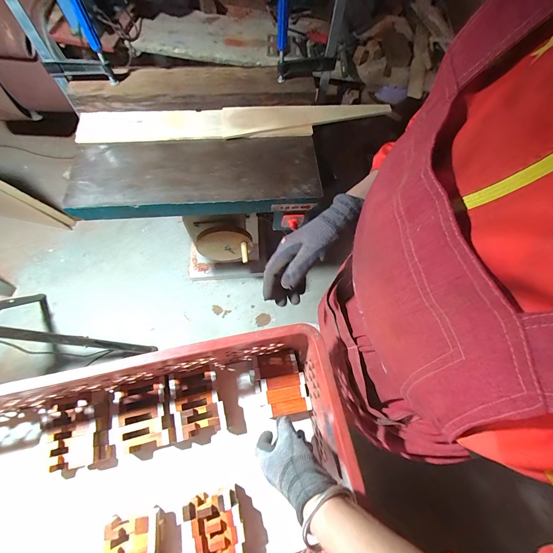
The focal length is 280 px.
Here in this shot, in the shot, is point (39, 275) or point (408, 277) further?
point (39, 275)

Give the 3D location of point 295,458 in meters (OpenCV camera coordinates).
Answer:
(0.023, 0.222, 0.341)

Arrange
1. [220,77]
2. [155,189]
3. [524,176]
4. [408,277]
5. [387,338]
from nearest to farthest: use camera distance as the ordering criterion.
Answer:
[524,176] < [408,277] < [387,338] < [155,189] < [220,77]

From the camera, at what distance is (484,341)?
163 millimetres

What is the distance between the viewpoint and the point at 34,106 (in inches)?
49.82

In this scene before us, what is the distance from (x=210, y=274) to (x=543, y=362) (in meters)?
1.354

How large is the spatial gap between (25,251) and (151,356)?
1.534 metres

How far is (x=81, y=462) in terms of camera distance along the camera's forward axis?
43.0 centimetres

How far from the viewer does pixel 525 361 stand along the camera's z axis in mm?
143

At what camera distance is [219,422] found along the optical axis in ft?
1.514

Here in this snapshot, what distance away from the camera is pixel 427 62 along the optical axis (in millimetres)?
1065

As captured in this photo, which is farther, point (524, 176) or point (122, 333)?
point (122, 333)

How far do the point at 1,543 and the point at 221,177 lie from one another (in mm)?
765

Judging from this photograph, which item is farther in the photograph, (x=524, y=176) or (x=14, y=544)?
(x=14, y=544)

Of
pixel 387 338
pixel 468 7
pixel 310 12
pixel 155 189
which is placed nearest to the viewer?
pixel 387 338

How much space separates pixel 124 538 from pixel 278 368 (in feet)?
1.068

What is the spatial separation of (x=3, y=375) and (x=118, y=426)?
3.814 ft

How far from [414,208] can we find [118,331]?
4.569ft

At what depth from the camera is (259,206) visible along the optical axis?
710 mm

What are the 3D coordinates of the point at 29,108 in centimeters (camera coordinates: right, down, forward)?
(-113.2, -76.9, 127.9)

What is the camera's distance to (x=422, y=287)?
0.639 feet

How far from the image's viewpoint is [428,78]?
41.93 inches

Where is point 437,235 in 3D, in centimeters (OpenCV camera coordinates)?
(10.4, -2.6, 18.0)
